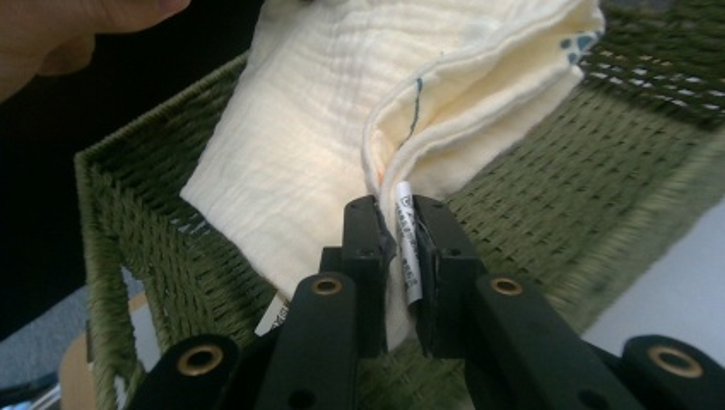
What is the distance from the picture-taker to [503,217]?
26.0 cm

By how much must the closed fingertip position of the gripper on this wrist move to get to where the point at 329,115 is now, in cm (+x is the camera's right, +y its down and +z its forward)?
(-2.3, -4.4, 4.5)

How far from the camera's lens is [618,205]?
243mm

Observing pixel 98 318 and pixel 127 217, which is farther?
pixel 127 217

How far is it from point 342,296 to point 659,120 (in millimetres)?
320

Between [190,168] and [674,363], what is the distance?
302 millimetres

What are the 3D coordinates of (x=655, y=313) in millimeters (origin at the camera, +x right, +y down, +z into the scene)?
(161, 60, 202)

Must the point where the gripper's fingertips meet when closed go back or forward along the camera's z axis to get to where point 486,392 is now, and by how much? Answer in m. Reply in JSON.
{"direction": "back", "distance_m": 0.047}

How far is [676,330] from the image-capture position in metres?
0.195

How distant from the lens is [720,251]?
8.39 inches

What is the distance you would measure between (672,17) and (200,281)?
1.275 ft

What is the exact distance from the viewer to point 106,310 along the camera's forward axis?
15.3 centimetres

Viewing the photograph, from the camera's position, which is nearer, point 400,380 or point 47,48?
point 47,48

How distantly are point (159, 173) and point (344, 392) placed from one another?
27.9 cm

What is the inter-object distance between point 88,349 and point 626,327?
0.393 meters

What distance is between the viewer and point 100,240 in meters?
0.192

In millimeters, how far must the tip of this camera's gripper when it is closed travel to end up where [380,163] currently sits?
20

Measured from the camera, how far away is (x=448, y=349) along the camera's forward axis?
7.9 centimetres

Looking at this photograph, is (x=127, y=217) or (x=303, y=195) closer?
(x=303, y=195)

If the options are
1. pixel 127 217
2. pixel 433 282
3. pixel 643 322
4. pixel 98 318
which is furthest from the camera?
pixel 127 217

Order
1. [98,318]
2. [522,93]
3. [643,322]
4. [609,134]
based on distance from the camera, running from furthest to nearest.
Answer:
[609,134] > [643,322] > [98,318] > [522,93]

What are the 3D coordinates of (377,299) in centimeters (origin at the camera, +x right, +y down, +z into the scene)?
(0.3, 2.0, 7.8)

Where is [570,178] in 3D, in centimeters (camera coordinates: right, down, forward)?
(15.0, -1.9, 26.6)

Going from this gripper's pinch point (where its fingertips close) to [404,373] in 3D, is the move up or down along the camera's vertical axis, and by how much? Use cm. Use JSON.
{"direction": "down", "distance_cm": 9.0}

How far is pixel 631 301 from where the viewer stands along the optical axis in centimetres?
20.8

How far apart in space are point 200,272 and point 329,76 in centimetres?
21.0

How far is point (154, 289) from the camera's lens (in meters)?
0.217
